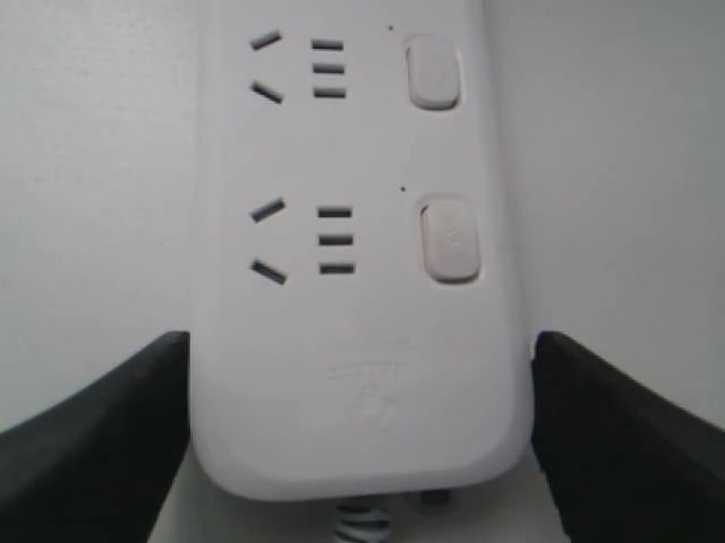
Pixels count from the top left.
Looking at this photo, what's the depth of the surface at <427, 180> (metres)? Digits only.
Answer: 0.129
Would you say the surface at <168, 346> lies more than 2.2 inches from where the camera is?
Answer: Yes.
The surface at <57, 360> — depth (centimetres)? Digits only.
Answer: 13.1
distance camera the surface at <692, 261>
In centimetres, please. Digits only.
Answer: 16.4
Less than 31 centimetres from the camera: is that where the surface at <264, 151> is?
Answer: Yes.
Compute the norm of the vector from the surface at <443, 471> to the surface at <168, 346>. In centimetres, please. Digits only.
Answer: 5.9
